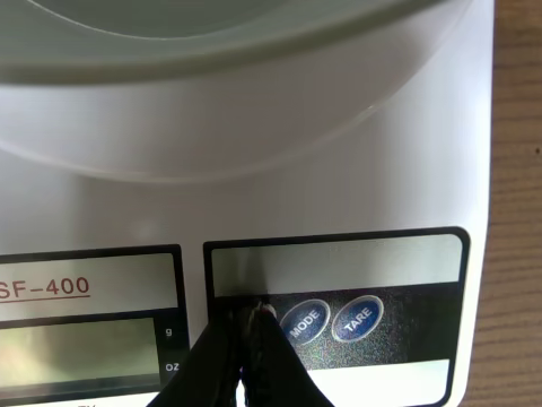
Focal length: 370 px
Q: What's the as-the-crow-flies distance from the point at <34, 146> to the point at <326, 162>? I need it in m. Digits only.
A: 0.062
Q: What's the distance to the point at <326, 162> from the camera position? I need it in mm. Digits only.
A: 86
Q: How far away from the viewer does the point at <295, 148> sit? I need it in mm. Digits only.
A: 78
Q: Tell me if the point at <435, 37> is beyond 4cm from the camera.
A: yes
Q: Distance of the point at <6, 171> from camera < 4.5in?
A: yes
